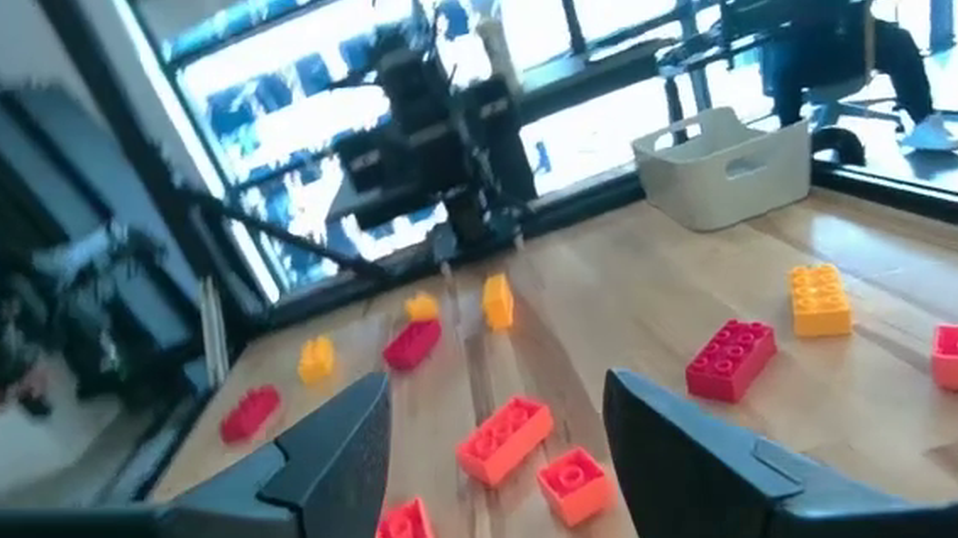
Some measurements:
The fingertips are 18.5 centimeters off the tabletop.
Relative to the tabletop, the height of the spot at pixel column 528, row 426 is 1.9 centimeters.
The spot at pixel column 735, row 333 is 1.7 centimeters above the tabletop.
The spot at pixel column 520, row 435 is 1.9 centimeters above the tabletop.
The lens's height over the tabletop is 24.5 centimeters.
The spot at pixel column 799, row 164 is 3.8 centimeters above the tabletop.
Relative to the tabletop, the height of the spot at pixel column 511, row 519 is 0.0 centimeters.
